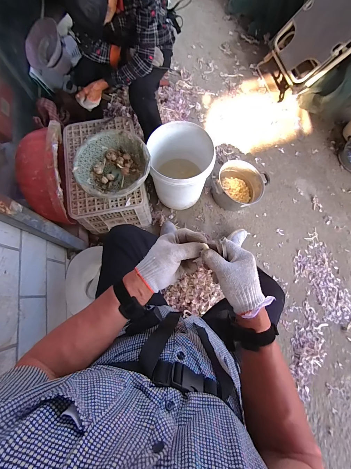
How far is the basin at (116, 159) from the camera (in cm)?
101.6
